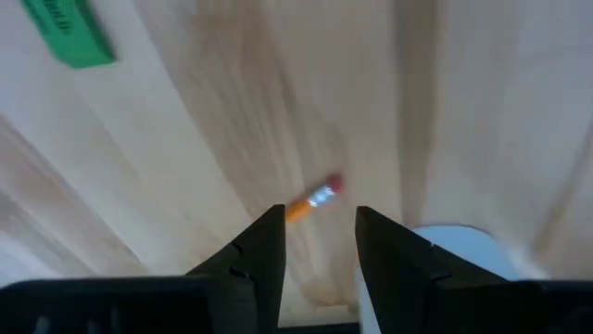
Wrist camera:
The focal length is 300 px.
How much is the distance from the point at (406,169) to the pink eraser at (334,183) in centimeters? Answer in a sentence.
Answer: The pink eraser at (334,183) lies at a distance from the point at (406,169) of about 3.6 centimetres.
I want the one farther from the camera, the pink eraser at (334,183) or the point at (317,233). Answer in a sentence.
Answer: Looking at the pink eraser at (334,183) and the point at (317,233), the one further back is the point at (317,233).
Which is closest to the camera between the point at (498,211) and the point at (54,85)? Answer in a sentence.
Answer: Of the point at (498,211) and the point at (54,85), nearest the camera position is the point at (54,85).
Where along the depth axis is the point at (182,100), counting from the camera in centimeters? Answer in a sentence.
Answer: The distance between the lens and the point at (182,100) is 13.0 centimetres.
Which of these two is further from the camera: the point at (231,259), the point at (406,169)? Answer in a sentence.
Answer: For the point at (231,259) versus the point at (406,169), the deeper object is the point at (406,169).
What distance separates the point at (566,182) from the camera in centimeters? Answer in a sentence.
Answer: Seen from the camera, the point at (566,182) lies at a depth of 15.1 centimetres.
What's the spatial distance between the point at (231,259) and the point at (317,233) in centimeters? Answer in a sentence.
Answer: A straight line from the point at (231,259) to the point at (317,233) would be 12.4 centimetres long.
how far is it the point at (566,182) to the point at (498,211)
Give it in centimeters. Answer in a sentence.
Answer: The actual distance between the point at (566,182) and the point at (498,211) is close to 3.4 centimetres.
